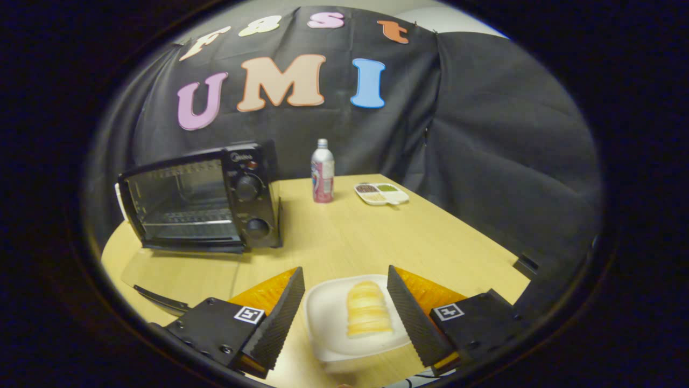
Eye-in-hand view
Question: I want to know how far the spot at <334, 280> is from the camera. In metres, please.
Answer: 0.231 metres

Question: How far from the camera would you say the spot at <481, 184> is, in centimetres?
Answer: 58.6 centimetres

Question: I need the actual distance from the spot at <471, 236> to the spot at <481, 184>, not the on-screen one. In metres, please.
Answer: 0.386 metres

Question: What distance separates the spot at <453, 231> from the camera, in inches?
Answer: 14.7 inches

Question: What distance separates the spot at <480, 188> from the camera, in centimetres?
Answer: 59.4 centimetres

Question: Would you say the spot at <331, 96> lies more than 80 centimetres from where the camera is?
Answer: No

